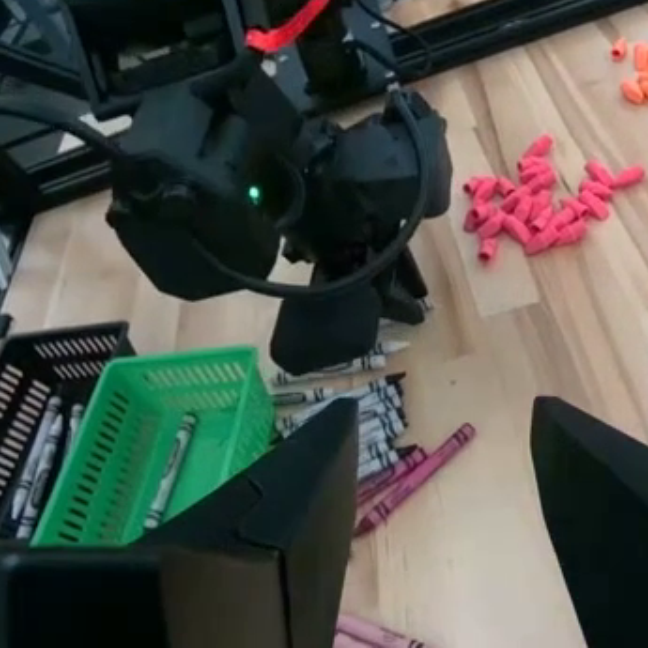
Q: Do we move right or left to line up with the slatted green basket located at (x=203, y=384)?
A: Left
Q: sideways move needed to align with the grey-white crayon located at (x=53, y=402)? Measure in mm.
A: 271 millimetres to the left
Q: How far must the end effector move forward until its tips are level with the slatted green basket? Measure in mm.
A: 263 millimetres
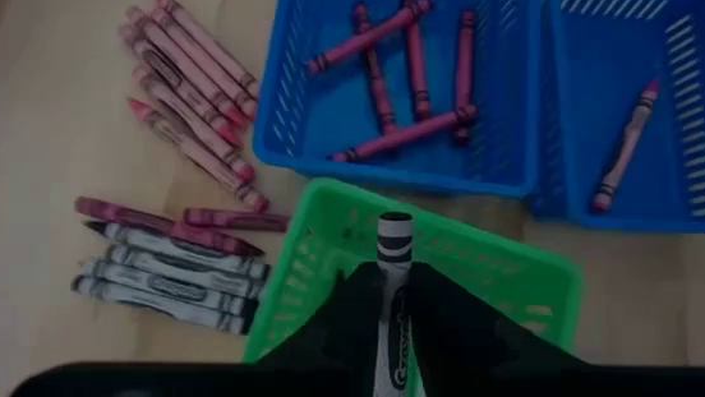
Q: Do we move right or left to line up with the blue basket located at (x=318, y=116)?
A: Left
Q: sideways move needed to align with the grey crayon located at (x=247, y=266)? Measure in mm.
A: 64 millimetres to the left
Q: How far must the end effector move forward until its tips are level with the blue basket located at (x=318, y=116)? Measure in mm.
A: 128 millimetres
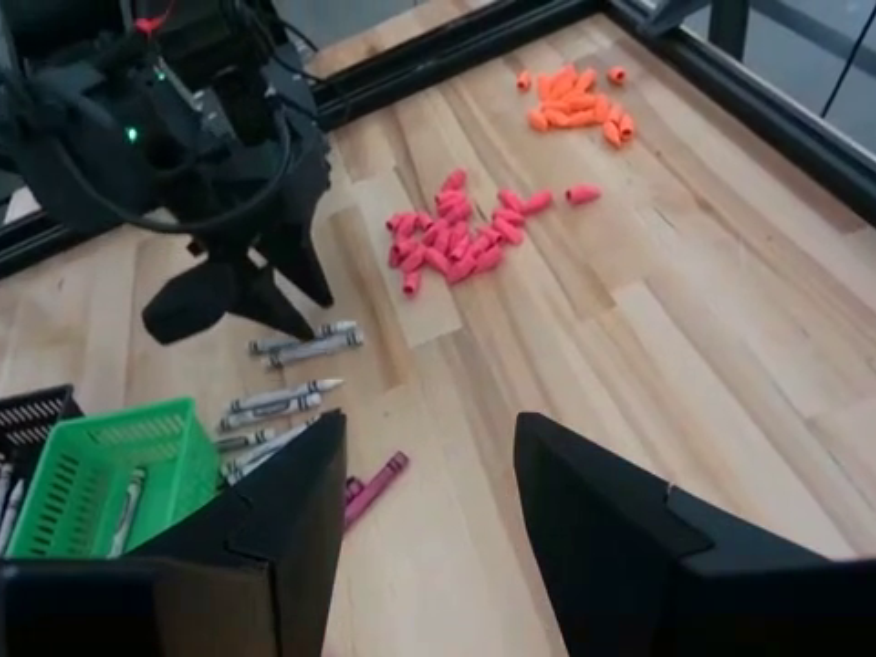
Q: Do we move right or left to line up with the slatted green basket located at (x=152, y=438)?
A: Left
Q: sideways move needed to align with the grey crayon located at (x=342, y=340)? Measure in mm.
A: 39 millimetres to the left
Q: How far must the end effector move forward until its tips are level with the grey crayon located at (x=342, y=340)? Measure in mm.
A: 311 millimetres
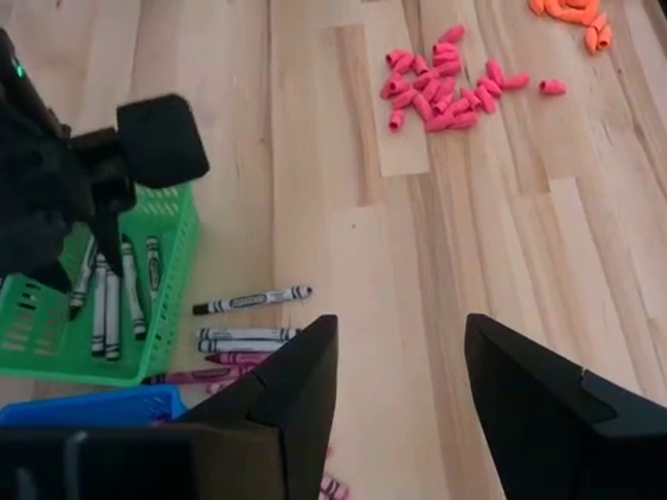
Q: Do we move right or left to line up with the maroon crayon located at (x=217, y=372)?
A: Left
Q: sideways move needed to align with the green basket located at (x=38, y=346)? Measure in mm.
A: 246 millimetres to the left
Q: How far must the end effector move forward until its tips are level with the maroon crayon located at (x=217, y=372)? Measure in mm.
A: 177 millimetres
